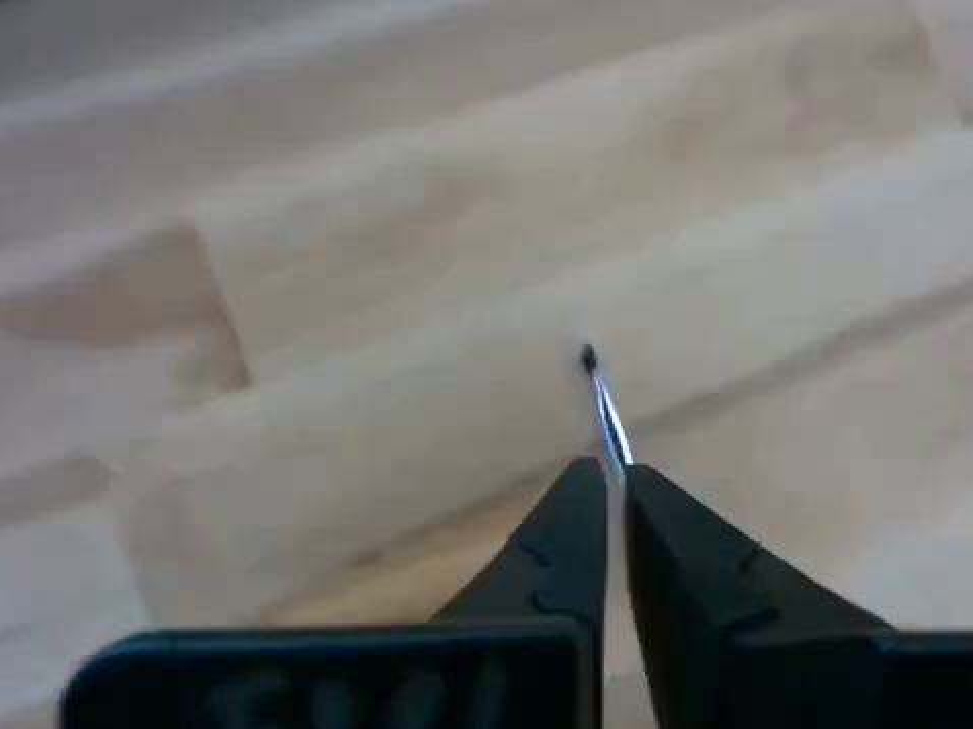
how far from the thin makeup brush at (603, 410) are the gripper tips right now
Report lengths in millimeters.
41
